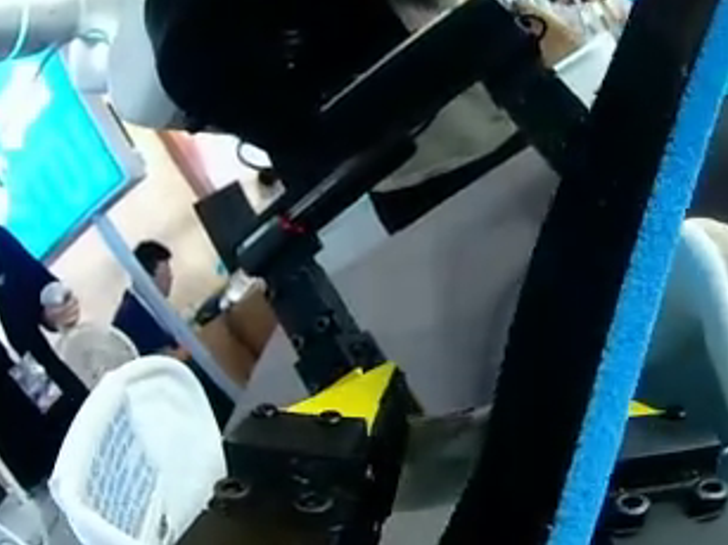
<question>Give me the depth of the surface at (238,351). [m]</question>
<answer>About 1.881 m.</answer>
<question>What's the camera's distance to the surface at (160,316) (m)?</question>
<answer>About 1.470 m.</answer>
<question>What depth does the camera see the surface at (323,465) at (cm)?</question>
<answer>About 8.1 cm from the camera.</answer>
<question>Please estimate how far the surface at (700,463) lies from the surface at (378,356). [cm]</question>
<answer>About 11.0 cm apart.</answer>
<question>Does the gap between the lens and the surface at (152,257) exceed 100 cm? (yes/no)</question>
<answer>yes</answer>
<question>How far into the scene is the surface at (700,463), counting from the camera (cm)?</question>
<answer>About 6.8 cm from the camera.</answer>
